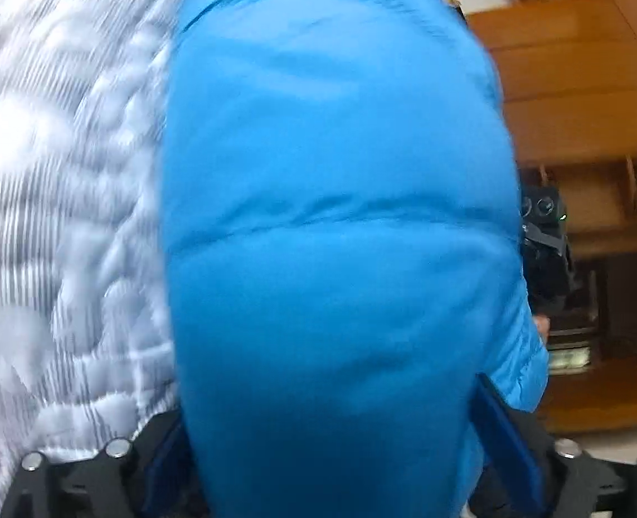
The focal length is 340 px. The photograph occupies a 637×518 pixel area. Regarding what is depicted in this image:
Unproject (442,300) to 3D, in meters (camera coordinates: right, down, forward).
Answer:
(0.035, 0.011, 0.091)

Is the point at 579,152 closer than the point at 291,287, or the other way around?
the point at 291,287

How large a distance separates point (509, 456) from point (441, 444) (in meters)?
0.023

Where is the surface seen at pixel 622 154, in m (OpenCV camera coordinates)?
(1.436, -0.552, 1.097)

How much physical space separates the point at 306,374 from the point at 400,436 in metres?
0.033

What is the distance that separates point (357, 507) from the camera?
8.1 centimetres

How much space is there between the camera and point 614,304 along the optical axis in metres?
1.989

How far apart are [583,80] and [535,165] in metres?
0.588

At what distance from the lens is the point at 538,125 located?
4.400 ft

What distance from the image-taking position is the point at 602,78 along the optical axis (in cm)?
110.9

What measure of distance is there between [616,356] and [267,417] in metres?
3.063

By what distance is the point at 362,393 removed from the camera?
0.081m

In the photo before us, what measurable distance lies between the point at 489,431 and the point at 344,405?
0.049 meters

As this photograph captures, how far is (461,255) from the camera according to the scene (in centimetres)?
9.4

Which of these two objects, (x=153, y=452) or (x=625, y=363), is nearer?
(x=153, y=452)

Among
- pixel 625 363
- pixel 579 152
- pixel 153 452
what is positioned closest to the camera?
pixel 153 452

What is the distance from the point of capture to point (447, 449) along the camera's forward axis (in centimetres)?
9.1

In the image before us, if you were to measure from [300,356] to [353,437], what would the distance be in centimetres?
2.7

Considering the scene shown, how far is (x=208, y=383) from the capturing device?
8.4cm

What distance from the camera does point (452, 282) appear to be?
9.2 centimetres

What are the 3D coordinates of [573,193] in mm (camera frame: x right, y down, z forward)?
(1363, -393, 1454)

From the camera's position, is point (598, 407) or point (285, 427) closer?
point (285, 427)

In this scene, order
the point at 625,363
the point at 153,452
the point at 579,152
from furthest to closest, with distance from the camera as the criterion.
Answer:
the point at 625,363, the point at 579,152, the point at 153,452
